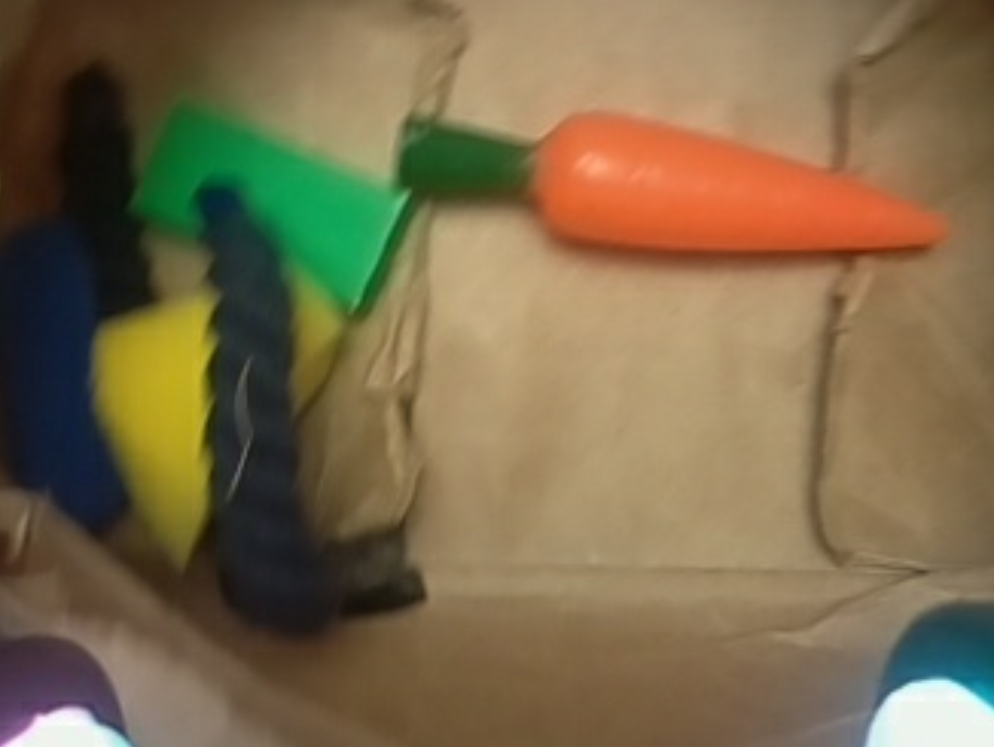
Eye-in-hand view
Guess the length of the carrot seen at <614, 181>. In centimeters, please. 13 cm
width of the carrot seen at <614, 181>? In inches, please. 1 in
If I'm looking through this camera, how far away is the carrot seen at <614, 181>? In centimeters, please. 22 cm
